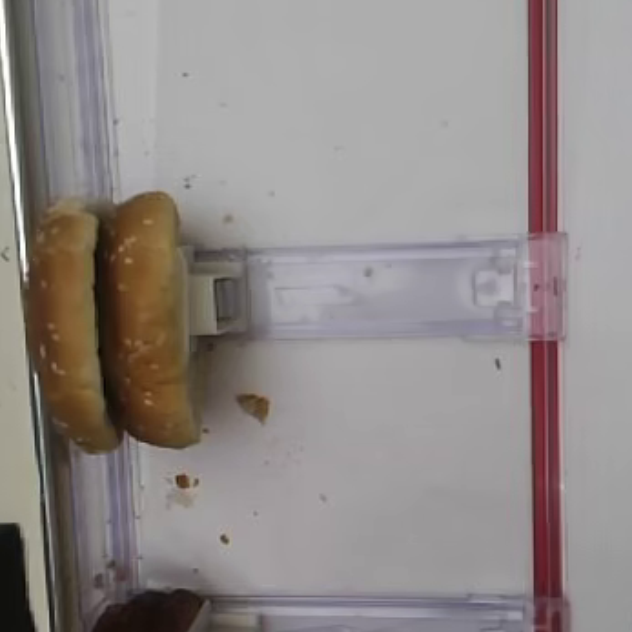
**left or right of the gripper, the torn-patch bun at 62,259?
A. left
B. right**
A. left

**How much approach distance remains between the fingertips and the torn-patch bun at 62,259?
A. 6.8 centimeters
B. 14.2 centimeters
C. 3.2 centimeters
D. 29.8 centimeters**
B. 14.2 centimeters

